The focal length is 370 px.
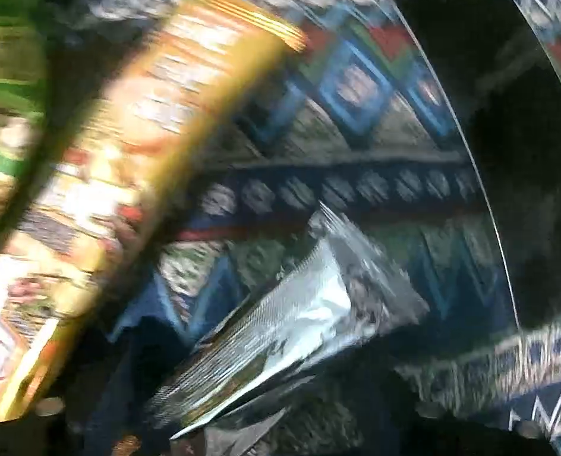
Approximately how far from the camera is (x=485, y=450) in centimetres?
6.0

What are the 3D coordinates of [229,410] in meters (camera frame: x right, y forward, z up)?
(-0.011, 0.078, -0.043)

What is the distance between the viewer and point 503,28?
10.2 centimetres

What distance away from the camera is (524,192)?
101mm

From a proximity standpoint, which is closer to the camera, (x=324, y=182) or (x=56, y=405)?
(x=56, y=405)

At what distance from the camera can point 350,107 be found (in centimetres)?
10.2

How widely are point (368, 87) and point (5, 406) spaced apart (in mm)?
140

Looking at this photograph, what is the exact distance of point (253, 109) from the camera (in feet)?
0.322

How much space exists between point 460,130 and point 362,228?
0.048 metres

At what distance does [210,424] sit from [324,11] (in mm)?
125

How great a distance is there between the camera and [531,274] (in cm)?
10.2

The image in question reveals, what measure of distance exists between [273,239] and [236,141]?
2.8cm

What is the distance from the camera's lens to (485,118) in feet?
0.339

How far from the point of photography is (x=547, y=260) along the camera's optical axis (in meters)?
0.098

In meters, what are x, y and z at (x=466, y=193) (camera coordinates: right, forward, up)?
(0.058, 0.103, 0.011)

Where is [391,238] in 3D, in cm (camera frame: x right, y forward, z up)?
(3.1, 9.9, -0.3)

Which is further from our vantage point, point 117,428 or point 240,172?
point 240,172

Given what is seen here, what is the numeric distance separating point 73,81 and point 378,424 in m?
0.128

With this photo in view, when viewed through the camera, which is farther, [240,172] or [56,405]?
[240,172]

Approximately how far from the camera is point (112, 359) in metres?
0.081
